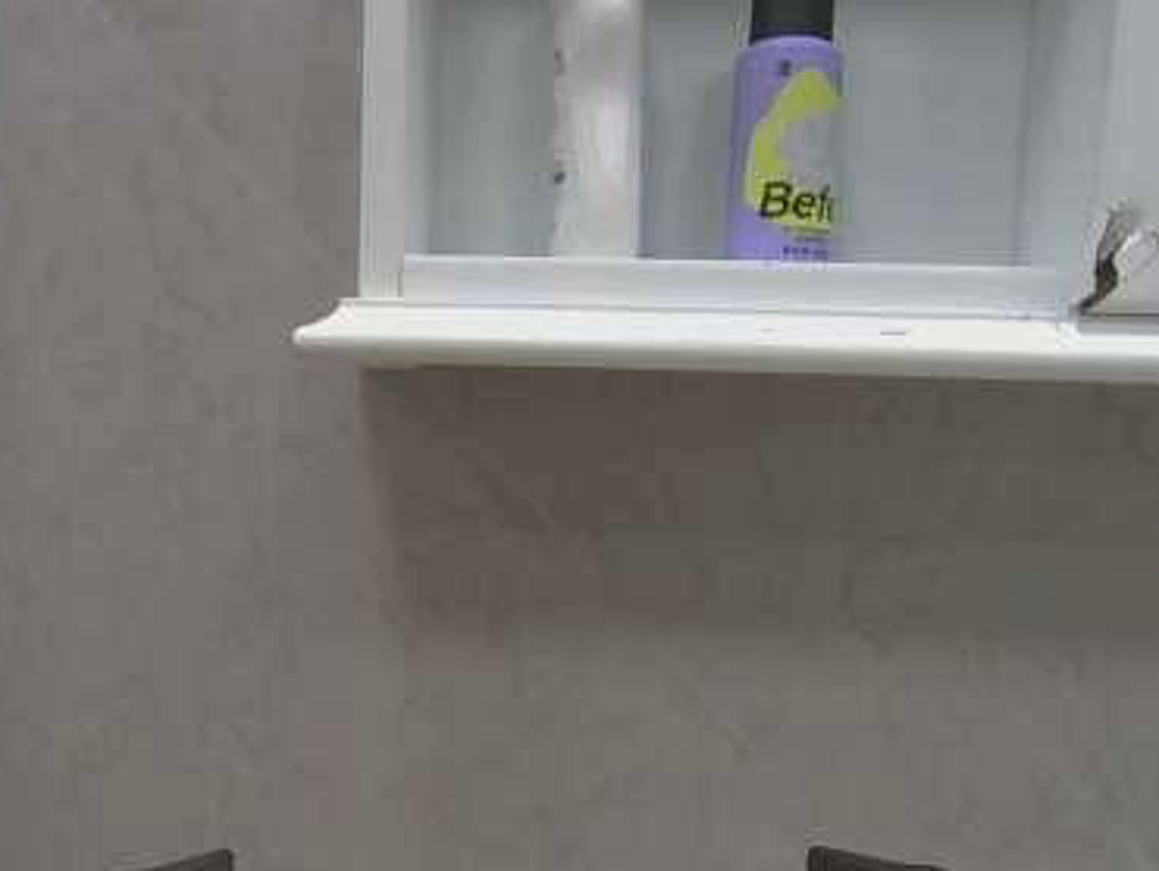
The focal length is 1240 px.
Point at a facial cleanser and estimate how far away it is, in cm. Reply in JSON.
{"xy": [596, 79], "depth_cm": 50.9}
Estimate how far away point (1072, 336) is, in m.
0.445
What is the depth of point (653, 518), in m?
0.585
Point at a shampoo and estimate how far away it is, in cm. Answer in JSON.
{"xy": [797, 111], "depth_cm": 49.6}
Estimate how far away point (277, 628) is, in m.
0.619
